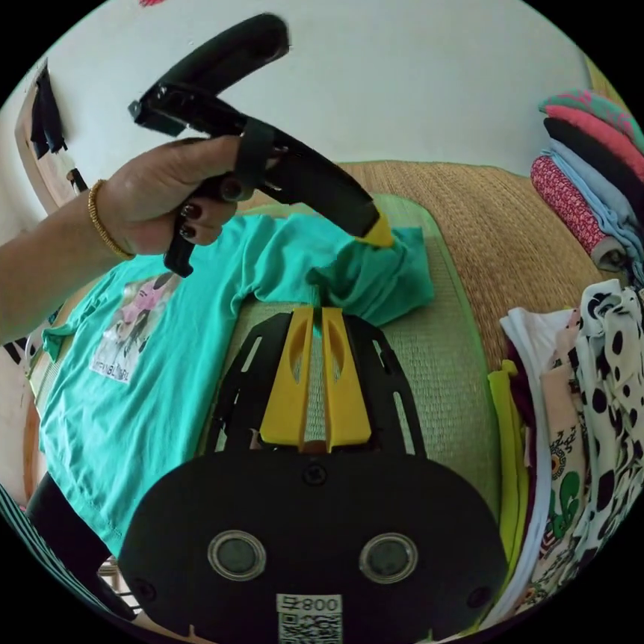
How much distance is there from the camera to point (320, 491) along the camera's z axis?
0.139 feet

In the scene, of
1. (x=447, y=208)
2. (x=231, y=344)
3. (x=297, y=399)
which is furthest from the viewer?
(x=447, y=208)

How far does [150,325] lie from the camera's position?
324 millimetres

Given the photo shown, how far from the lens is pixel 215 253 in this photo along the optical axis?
0.412 m

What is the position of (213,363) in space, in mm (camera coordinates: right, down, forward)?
(-144, 56, 253)

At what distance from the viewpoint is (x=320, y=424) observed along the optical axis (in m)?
0.193

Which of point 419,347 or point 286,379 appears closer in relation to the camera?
point 286,379

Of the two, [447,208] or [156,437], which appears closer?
[156,437]

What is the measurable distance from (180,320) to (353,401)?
14.02 inches

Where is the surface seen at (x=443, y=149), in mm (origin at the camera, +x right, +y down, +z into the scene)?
(430, -592, 504)

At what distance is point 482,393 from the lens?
18.3cm

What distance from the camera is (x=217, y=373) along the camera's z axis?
24.8 centimetres

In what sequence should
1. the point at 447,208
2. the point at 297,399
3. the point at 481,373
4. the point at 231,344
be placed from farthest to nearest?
the point at 447,208 → the point at 231,344 → the point at 481,373 → the point at 297,399

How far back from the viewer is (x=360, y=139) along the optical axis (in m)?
0.531

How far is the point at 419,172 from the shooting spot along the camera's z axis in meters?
0.504

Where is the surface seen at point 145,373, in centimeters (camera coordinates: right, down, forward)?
(-28.3, 8.5, 25.9)

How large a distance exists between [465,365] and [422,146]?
0.738 meters

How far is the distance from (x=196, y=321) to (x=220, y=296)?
0.188 ft

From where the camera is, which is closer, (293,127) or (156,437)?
(156,437)

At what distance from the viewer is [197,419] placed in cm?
20.9

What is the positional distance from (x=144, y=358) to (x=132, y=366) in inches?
1.40

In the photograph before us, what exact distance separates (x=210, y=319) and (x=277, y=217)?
0.946 feet

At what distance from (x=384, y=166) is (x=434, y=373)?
65.7cm
